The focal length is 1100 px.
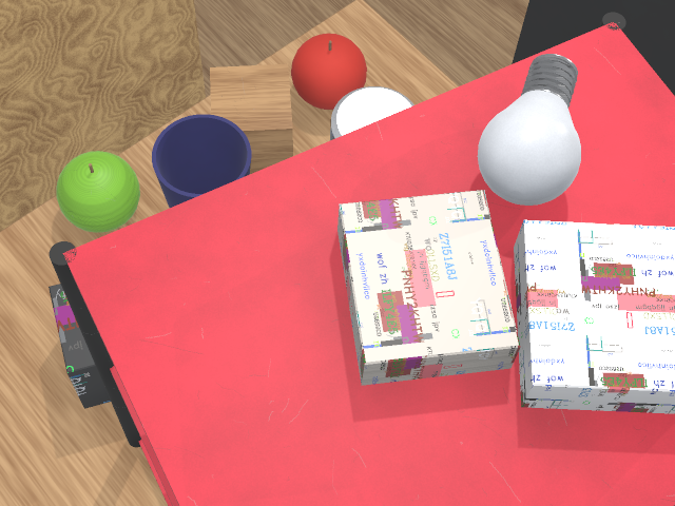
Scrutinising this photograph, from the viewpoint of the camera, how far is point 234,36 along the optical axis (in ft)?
5.890

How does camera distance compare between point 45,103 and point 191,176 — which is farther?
point 45,103

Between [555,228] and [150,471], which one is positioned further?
[150,471]

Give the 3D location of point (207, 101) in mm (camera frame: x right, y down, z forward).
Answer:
(-112, -131, 946)

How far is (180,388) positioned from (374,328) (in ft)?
0.316

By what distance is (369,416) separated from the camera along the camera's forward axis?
0.513 meters

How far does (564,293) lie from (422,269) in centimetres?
6.7

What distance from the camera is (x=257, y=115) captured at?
0.864 metres

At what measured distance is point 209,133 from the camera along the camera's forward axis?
814 millimetres

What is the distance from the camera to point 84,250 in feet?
1.802

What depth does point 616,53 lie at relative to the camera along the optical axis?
0.619 metres

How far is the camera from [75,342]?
759 millimetres

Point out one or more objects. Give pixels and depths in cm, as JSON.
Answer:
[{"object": "bulb", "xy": [534, 137], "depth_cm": 52.9}, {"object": "cube", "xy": [256, 109], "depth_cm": 86.7}, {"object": "box", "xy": [425, 287], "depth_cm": 51.5}]

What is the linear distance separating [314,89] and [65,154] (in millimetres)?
603

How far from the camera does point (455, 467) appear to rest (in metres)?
0.503

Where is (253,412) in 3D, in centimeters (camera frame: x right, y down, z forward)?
(-3.9, 7.5, 51.2)

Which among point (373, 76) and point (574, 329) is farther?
point (373, 76)

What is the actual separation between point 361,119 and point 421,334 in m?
0.321
